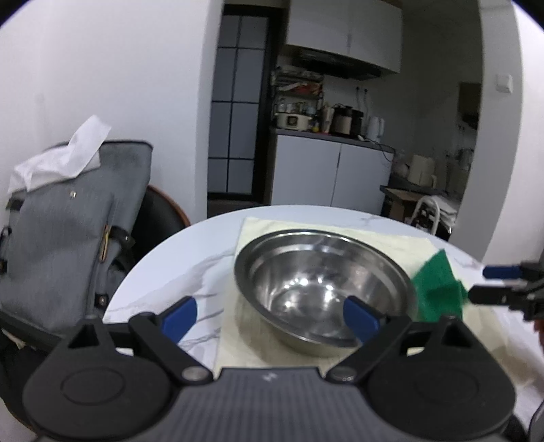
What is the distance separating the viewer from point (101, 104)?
41.8 cm

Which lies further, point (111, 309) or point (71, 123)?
point (71, 123)

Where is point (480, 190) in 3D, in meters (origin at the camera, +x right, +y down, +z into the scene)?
(0.930, -0.220, 0.797)

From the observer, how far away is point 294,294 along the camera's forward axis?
229 mm

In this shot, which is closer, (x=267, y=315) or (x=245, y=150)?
(x=267, y=315)

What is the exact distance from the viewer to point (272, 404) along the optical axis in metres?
0.04

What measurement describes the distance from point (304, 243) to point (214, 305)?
103 millimetres

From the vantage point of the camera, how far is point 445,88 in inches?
61.72

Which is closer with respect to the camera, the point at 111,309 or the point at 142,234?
the point at 111,309

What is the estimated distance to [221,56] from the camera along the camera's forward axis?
171.0 centimetres

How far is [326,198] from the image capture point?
188.4 centimetres

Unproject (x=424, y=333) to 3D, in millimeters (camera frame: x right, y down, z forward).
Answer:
(58, 35, 76)

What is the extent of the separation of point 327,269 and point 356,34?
2039mm

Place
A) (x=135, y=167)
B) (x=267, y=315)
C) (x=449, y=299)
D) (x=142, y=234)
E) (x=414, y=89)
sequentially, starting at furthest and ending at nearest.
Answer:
(x=414, y=89)
(x=142, y=234)
(x=135, y=167)
(x=449, y=299)
(x=267, y=315)

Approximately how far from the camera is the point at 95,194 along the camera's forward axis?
359 millimetres

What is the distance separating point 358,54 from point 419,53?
3.204 feet

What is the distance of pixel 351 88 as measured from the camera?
1882mm

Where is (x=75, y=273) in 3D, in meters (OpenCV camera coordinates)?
(-0.314, 0.053, 0.315)

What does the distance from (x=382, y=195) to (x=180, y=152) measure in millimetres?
1798

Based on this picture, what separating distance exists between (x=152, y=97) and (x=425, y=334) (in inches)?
23.37

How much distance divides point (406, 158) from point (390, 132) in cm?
34.0

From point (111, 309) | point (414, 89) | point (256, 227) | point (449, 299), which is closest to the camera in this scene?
point (111, 309)

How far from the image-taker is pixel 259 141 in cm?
212.8
